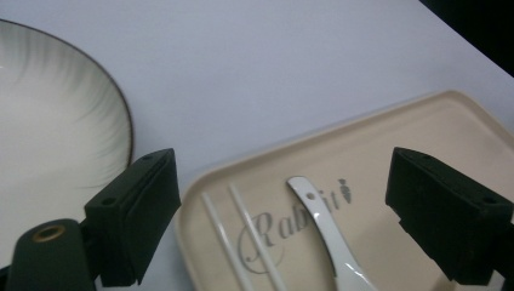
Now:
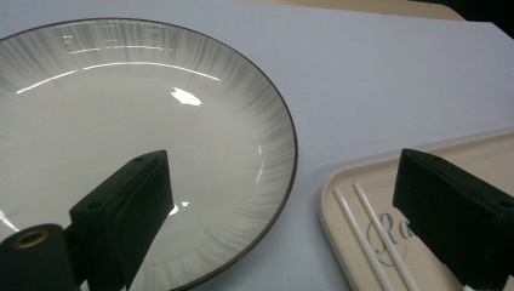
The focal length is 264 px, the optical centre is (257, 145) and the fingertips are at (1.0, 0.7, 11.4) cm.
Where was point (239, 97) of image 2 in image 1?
[81, 101]
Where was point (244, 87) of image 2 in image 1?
[85, 89]
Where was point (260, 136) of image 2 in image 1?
[101, 147]
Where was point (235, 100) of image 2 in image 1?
[77, 104]
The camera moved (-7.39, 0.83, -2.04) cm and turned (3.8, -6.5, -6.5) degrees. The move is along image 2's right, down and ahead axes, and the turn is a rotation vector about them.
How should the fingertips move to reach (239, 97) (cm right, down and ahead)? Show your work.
In image 1: (81, 101)
Lens distortion: small
Corrected for the turn = (81, 101) rotated by (-3.8, 6.5, 6.5) degrees = (127, 104)
Shift in x = 127 - 239 = -112 px
Pixels from centre = 127 - 257 = -130 px
Depth = (focal length * move right - pixels from centre * move ahead) / shift = (264 * (-7.39) - (-130) * (-2.04)) / (-112) = (-1950.96 - 265.2) / (-112) = -2216.16 / (-112) = 19.8 cm
Right of the camera = (x - centre x) * depth / focal length = (239 - 257) * 19.8 / 264 = -1.4 cm
Down from the camera = (y - centre y) * depth / focal length = (97 - 145) * 19.8 / 264 = -3.6 cm
From the fingertips = (right, down, depth) - fingertips = (-1.4, -3.6, 19.8) - (1.0, 0.7, 11.4) = (-2.4, -4.3, 8.4) cm
Between the fingers? no
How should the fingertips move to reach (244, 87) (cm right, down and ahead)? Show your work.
In image 1: (85, 89)
Lens distortion: small
Corrected for the turn = (85, 89) rotated by (-3.8, 6.5, 6.5) degrees = (133, 94)
Shift in x = 133 - 244 = -111 px
Pixels from centre = 133 - 257 = -124 px
Depth = (focal length * move right - pixels from centre * move ahead) / shift = (264 * (-7.39) - (-124) * (-2.04)) / (-111) = (-1950.96 - 252.96) / (-111) = -2203.92 / (-111) = 19.9 cm
Right of the camera = (x - centre x) * depth / focal length = (244 - 257) * 19.9 / 264 = -1.0 cm
Down from the camera = (y - centre y) * depth / focal length = (87 - 145) * 19.9 / 264 = -4.4 cm
From the fingertips = (right, down, depth) - fingertips = (-1.0, -4.4, 19.9) - (1.0, 0.7, 11.4) = (-2.0, -5.1, 8.5) cm
Between the fingers? no
